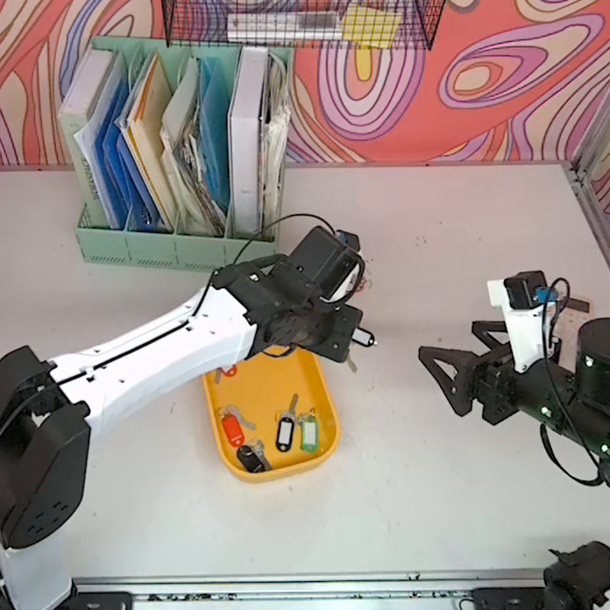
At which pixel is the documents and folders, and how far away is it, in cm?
(166, 145), 94.4 cm
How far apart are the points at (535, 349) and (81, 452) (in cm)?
43.3
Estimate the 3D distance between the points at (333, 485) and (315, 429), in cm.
7.6
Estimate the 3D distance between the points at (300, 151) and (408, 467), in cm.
61.8
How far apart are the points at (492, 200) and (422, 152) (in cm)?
16.4
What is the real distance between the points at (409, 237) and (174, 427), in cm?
51.3
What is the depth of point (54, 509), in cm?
47.7
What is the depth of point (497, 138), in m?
1.23
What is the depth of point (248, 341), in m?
0.58
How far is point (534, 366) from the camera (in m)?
0.62
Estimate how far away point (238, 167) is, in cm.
100.0
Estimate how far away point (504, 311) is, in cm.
62.0
